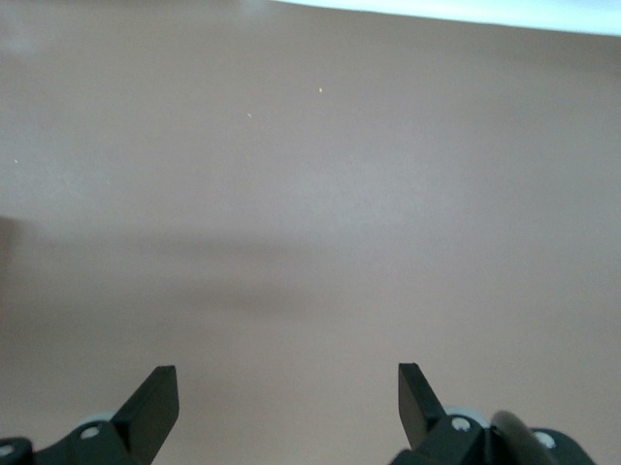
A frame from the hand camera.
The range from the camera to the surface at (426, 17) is 58 cm.
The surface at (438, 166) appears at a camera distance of 59 cm.
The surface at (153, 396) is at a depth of 13 cm.
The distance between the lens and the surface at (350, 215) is 59 cm.
